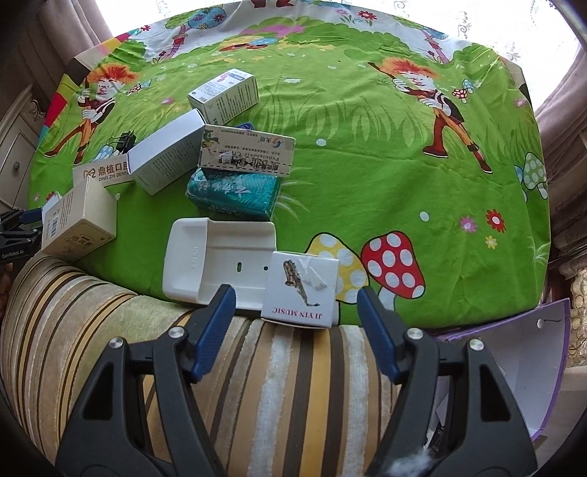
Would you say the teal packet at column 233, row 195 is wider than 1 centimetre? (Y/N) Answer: Y
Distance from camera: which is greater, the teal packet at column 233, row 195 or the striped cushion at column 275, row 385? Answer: the teal packet
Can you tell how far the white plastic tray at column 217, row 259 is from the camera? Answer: 16.8 centimetres
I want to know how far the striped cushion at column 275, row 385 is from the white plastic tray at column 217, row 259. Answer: 10.7 centimetres
